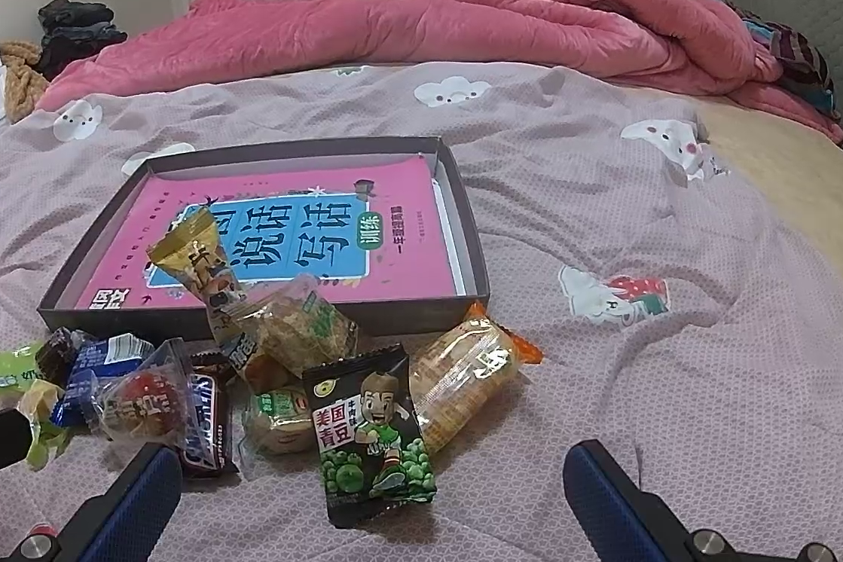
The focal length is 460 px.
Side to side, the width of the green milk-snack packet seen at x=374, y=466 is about 4.5cm.
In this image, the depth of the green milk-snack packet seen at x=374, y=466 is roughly 18.4cm.
